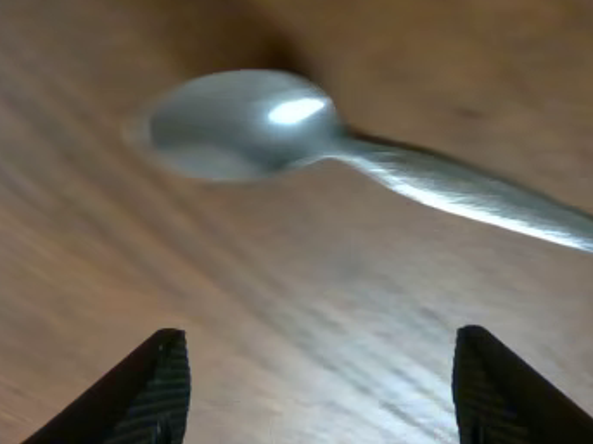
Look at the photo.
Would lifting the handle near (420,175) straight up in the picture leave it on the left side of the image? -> no
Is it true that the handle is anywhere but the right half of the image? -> no
